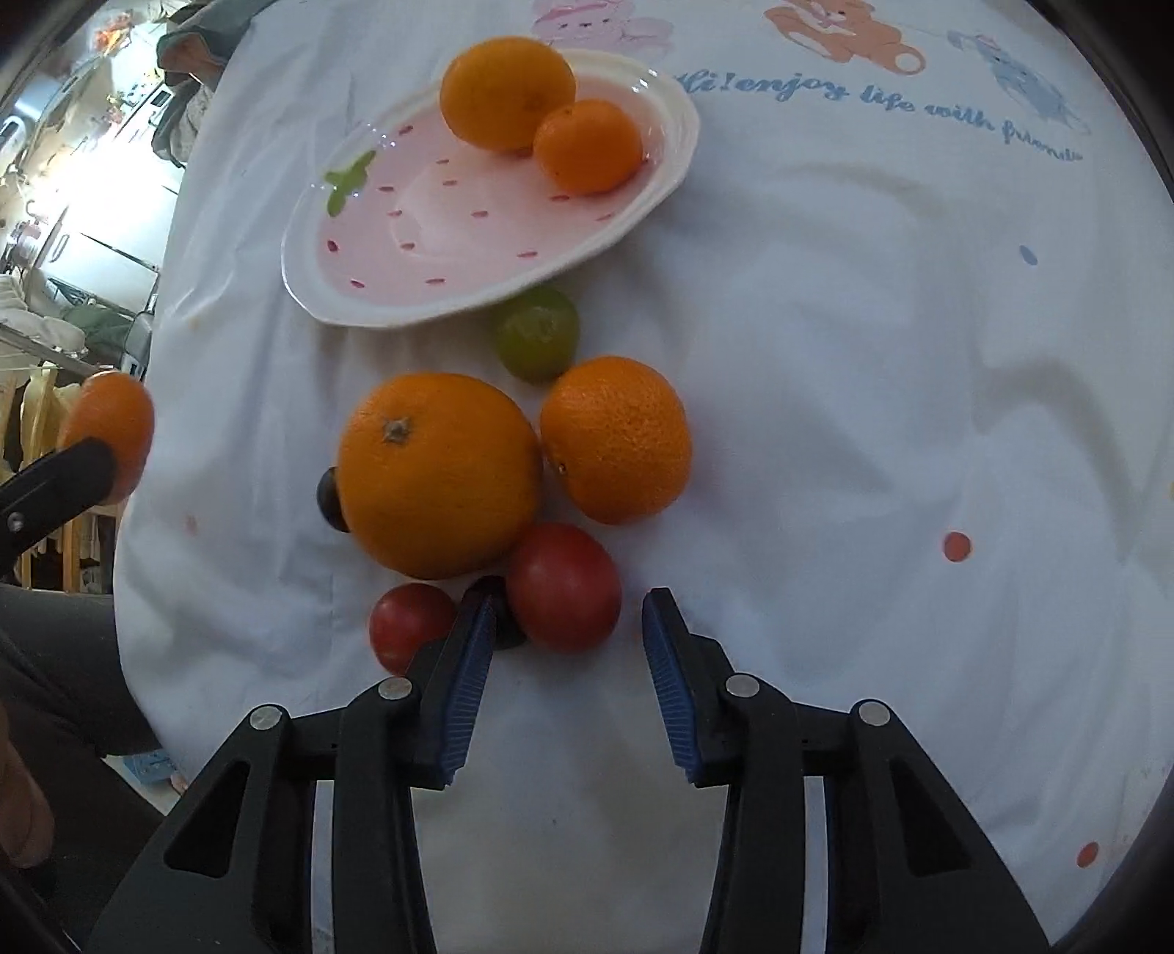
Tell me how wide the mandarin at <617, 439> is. 3.7 cm
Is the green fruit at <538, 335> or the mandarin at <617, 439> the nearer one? The mandarin
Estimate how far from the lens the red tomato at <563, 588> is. 11.2 cm
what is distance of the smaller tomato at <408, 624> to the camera 12.4 cm
